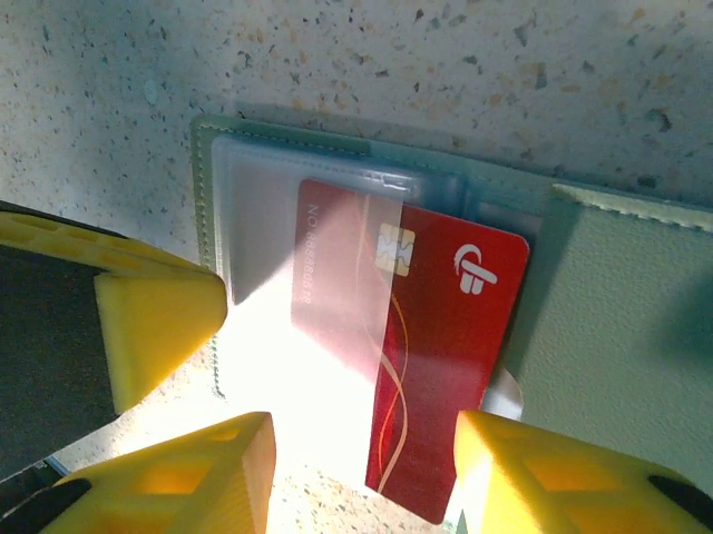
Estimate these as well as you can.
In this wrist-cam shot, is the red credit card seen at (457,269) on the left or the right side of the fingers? right
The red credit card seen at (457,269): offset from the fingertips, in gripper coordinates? 19 mm to the right, 32 mm up and 15 mm forward
